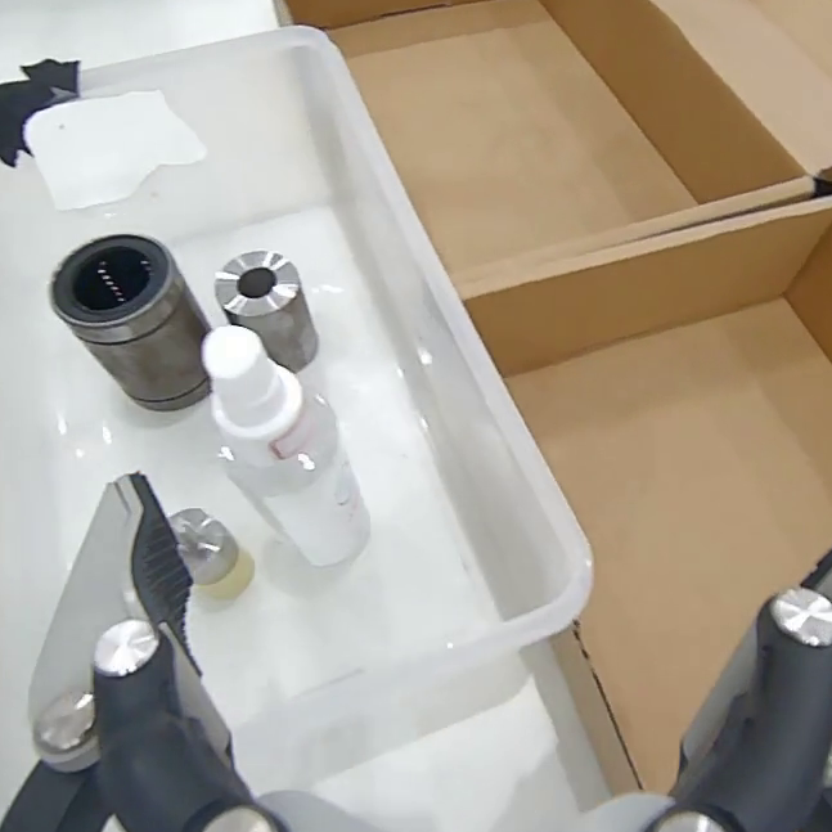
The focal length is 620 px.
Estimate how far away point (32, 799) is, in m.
0.08
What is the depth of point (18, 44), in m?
0.43
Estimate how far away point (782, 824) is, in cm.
6.5
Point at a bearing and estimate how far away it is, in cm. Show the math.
Location: (122, 323)
Edges: (95, 359), (187, 284)
Size in pixels = √((187 − 95)² + (359 − 284)²) = 119 px
Real size ≈ 5.0 cm
Depth = focal length × real size / size in pixels = 620 × 5.0 / 119 = 26.1 cm
